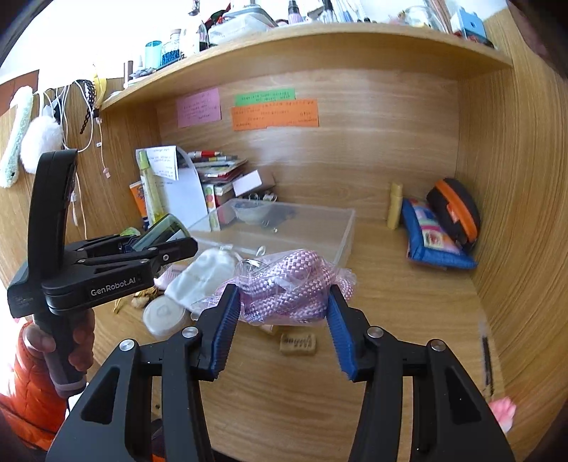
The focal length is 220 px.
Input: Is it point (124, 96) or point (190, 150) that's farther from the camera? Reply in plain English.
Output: The more distant is point (190, 150).
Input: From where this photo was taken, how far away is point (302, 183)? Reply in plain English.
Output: I'd estimate 50 centimeters.
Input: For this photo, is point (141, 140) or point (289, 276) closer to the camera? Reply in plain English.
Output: That's point (289, 276).
